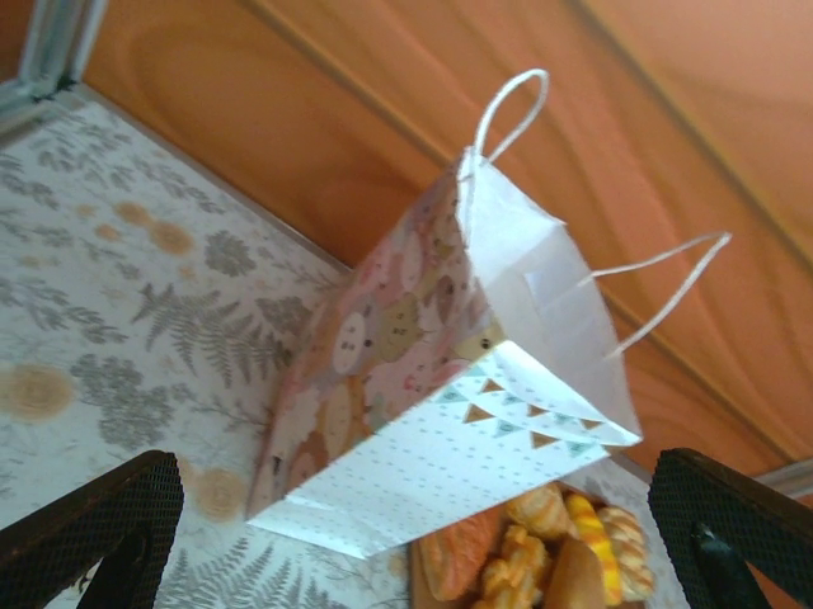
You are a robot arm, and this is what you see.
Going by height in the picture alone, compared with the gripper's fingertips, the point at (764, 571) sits lower.
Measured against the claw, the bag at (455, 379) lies right.
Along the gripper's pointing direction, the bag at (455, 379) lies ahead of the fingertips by 5.5 inches.
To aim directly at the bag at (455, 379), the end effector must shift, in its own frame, down.
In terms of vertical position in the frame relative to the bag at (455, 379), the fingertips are further down.
